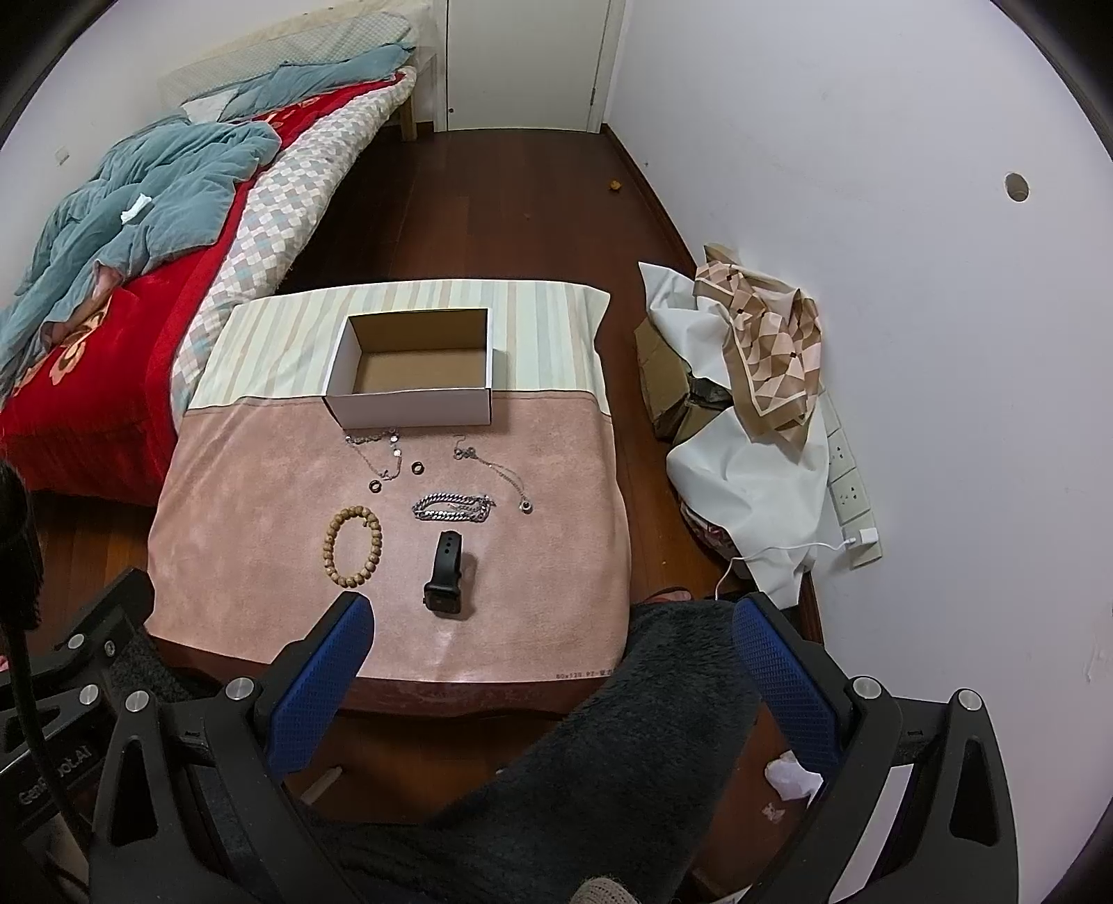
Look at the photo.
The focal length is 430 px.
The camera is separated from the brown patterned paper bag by 30 in.
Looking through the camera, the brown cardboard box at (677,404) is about 35 in away.
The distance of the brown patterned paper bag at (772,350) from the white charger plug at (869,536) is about 16 in.
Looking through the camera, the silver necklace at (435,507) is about 17 in away.
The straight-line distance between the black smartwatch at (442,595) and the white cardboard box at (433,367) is 11 in.
